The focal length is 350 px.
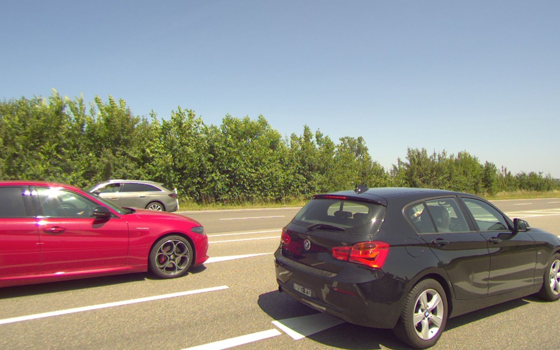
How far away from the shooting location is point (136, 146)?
20.6 meters

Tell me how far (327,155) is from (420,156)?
11.4m

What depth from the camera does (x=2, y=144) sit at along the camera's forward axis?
16.6 meters

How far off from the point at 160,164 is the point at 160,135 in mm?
2886

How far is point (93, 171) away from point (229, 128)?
328 inches

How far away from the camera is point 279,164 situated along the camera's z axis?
24.6 metres

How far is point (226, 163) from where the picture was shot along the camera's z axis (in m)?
21.7

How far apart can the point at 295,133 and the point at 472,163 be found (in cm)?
2103

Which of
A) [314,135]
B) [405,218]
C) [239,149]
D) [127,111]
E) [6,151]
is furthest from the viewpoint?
[314,135]

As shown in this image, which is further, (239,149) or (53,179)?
(239,149)

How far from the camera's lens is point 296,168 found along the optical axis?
25.6 meters

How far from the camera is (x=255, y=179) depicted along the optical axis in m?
22.5

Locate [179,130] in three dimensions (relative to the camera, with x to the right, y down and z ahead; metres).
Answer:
(-6.22, -2.68, 21.56)

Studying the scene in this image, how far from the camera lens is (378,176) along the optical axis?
96.0 ft

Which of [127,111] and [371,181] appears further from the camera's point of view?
[371,181]

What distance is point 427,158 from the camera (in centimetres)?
3300

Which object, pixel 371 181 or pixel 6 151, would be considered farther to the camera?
pixel 371 181

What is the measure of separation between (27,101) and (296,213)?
782 inches

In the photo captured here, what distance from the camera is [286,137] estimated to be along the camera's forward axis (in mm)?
28350

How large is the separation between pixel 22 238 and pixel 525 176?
54778 mm

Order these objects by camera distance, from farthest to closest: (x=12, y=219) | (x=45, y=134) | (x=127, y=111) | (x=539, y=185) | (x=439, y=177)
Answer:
1. (x=539, y=185)
2. (x=439, y=177)
3. (x=127, y=111)
4. (x=45, y=134)
5. (x=12, y=219)

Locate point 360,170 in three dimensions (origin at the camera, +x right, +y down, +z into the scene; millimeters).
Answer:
(7151, -400, 31202)

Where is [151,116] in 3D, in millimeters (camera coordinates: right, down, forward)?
(-8034, -3517, 21672)
